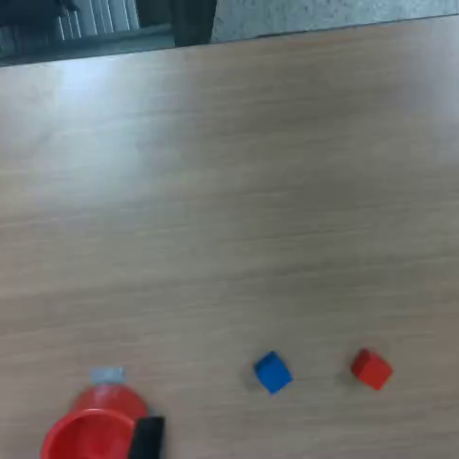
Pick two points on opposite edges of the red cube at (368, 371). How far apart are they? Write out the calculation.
Actual size: about 2.8 cm
Edges: (362, 382), (379, 357)
Size in pixels = sqrt((379 - 362)^2 + (382 - 357)^2) = 30 px
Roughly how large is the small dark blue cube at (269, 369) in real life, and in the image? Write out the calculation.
Actual size: about 3.2 cm
Edges: (262, 359), (283, 386)
Size in pixels = sqrt((283 - 262)^2 + (386 - 359)^2) = 34 px
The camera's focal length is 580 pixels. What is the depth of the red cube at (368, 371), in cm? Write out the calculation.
Distance from the camera = focal length * actual size / size in pixels = 580 * 2.8 / 30 = 54.1 cm
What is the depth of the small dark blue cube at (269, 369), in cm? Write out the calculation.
Distance from the camera = focal length * actual size / size in pixels = 580 * 3.2 / 34 = 54.6 cm
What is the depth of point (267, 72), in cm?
53.5
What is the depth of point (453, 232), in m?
0.562
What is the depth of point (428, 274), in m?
0.567
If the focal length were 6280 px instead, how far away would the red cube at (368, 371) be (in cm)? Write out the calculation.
Distance from the camera = focal length * actual size / size in pixels = 6280 * 2.8 / 30 = 586.1 cm
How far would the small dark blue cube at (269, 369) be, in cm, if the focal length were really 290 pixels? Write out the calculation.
Distance from the camera = focal length * actual size / size in pixels = 290 * 3.2 / 34 = 27.3 cm
